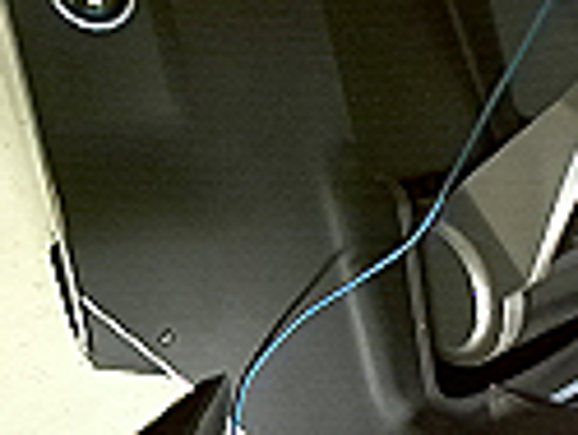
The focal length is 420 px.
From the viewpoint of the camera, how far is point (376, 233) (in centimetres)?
30.7

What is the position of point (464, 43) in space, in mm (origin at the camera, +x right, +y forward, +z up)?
(183, 436, 181)

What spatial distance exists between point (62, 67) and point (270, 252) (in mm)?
181

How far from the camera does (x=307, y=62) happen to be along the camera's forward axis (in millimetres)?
323

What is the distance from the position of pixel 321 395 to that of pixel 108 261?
0.177m

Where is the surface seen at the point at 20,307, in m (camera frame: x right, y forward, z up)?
(-0.325, 0.510, -0.110)

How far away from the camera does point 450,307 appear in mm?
286

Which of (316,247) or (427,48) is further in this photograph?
(427,48)

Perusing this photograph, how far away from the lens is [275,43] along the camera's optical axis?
0.317 metres

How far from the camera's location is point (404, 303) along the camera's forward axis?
30.1 cm

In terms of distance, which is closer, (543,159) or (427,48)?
(543,159)

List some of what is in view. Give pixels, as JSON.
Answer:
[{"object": "thin blue cable", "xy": [390, 261]}]

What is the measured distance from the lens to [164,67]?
0.289m

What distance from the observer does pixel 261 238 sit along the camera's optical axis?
0.982ft

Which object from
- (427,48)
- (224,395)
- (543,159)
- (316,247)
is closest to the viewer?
(224,395)

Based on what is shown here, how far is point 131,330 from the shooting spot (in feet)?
0.879

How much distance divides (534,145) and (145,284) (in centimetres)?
25.2

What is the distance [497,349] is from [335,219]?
139 mm
